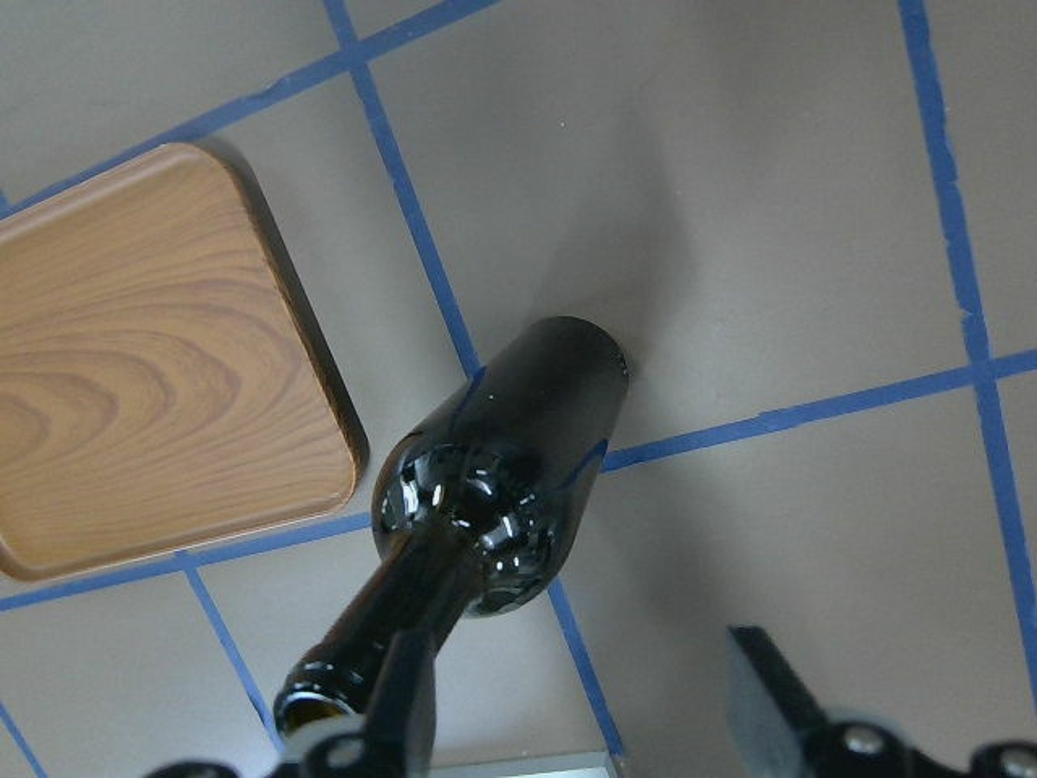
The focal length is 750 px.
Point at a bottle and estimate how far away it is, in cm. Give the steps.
Location: (480, 493)
Endpoints: (373, 499), (550, 580)
Span in the image = sqrt((550 - 373)**2 + (580 - 499)**2) = 195 px
Physical span ~ 6.3 cm
Depth = focal length * physical span / span in the image = 750 * 6.3 / 195 = 24.2 cm
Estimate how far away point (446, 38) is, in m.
0.357
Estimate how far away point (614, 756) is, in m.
0.478
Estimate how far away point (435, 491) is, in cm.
23.2
